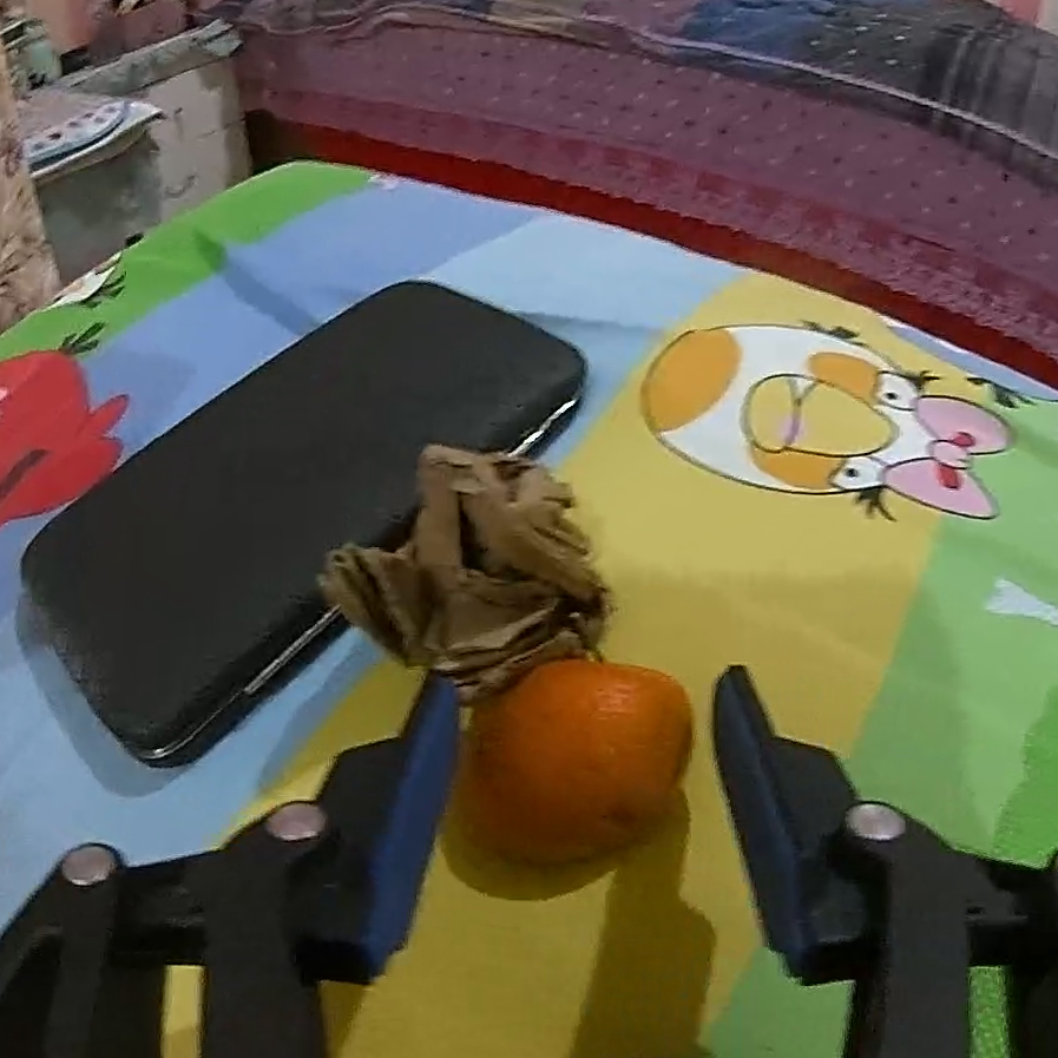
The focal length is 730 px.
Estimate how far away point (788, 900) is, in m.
0.068
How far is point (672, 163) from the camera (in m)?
0.900
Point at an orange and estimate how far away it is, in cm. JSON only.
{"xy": [579, 759], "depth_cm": 11.3}
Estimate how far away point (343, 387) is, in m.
0.187
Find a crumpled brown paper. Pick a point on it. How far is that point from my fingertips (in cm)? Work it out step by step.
Where the fingertips would meet: pixel (587, 695), depth ≈ 12.9 cm
Crumpled brown paper: pixel (473, 570), depth ≈ 12.7 cm
Forward = object depth - fingertip depth = 12.7 - 12.9 = -0.2 cm
Right of the fingertips ≈ -2.0 cm
Down from the fingertips ≈ -2.3 cm
Straight-line distance = sqrt(forward^2 + right^2 + down^2) = sqrt((-0.2)^2 + (-2.0)^2 + (-2.3)^2) = 3.1 cm
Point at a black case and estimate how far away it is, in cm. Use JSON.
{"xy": [296, 511], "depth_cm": 15.8}
